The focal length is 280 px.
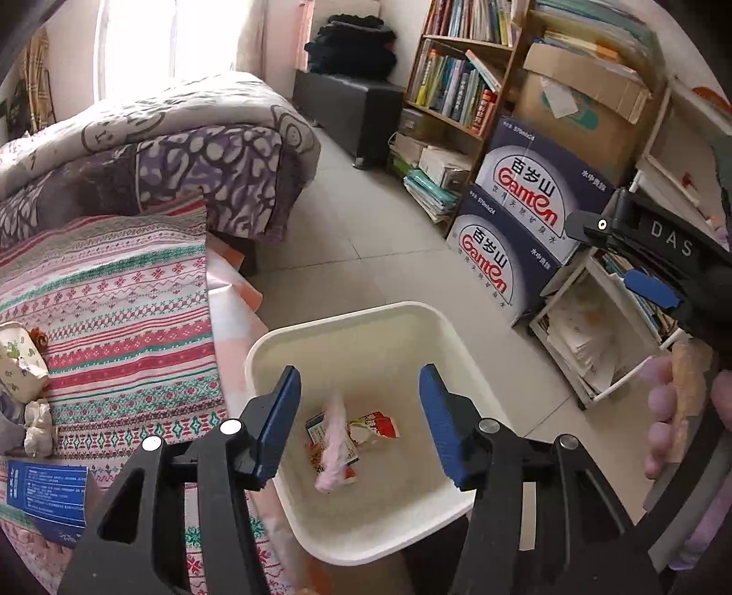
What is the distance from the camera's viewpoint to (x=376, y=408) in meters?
0.457

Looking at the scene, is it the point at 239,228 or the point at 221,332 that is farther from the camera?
the point at 239,228

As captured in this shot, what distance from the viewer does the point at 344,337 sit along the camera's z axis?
0.993ft

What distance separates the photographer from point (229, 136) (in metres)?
0.393

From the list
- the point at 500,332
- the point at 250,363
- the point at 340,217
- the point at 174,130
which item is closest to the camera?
the point at 250,363

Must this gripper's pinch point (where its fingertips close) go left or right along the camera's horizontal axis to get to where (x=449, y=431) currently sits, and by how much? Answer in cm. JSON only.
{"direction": "right", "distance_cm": 2.8}

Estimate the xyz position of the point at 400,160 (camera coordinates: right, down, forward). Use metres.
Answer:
(0.165, -0.577, 1.035)

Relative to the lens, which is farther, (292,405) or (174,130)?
(174,130)

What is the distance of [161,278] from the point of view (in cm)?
27.7

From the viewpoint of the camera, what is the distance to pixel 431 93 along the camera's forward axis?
814mm

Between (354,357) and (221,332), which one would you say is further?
(354,357)

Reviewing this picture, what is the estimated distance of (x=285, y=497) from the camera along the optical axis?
6.61 inches

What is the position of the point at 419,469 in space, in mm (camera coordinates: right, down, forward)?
(97, 273, 398)

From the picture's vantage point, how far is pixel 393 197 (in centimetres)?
104.1

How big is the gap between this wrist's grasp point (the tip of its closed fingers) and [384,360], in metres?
0.243

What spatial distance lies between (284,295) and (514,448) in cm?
61.8

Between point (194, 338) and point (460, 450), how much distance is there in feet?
0.838

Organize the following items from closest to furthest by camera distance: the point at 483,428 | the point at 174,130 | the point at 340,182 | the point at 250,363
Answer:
1. the point at 483,428
2. the point at 250,363
3. the point at 174,130
4. the point at 340,182

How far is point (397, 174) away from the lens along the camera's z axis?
3.628 feet

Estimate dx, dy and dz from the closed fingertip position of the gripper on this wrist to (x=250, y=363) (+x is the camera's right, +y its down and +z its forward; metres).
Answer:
(-0.099, 0.020, 0.105)

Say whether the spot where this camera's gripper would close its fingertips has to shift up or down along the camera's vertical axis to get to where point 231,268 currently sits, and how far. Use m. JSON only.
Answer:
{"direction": "up", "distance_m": 0.082}

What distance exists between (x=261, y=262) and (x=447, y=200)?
1.924 ft

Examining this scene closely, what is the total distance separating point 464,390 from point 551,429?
1.537 feet

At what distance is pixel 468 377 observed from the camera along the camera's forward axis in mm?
282

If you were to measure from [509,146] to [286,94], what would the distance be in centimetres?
211.5

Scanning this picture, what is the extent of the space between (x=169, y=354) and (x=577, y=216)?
341 mm

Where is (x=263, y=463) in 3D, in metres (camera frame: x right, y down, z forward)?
(-0.026, 0.043, 0.063)
